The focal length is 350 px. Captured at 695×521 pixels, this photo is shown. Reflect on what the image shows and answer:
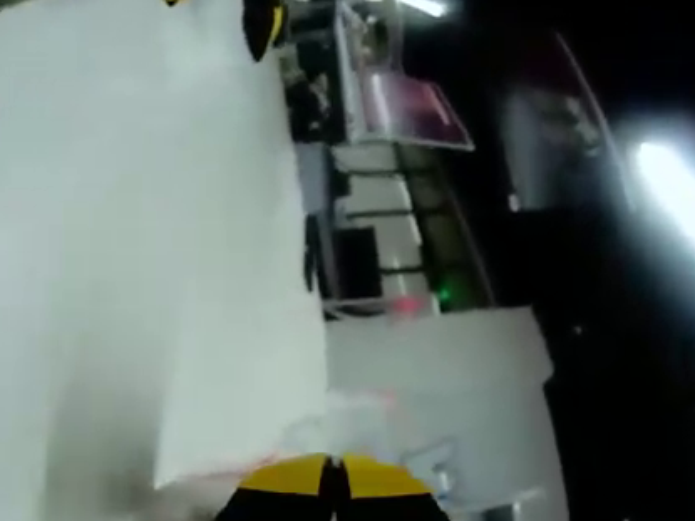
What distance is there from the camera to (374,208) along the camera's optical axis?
489.9cm

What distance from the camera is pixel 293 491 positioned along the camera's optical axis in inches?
2.97

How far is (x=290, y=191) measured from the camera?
0.721 meters

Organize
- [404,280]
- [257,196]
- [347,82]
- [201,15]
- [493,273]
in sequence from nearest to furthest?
[201,15] < [257,196] < [347,82] < [493,273] < [404,280]

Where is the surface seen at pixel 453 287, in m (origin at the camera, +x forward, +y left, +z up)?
(4.102, -1.258, -0.304)

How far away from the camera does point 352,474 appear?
8.7 cm

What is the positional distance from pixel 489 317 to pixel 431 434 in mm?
1239

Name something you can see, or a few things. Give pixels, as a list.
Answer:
- clear bag (329, 426)

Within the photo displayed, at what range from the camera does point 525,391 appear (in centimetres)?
274.0

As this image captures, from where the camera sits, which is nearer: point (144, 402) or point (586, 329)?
point (144, 402)

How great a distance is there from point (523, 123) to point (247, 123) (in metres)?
0.618

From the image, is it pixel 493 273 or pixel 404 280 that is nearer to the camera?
pixel 493 273

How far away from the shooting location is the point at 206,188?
25.7 centimetres

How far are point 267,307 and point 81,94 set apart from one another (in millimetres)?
344

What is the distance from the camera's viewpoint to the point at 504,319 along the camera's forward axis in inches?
123.39

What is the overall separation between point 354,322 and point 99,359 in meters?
3.095

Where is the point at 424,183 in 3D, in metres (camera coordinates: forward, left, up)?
(5.174, -1.157, 1.163)

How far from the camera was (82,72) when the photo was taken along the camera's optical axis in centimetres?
10.4
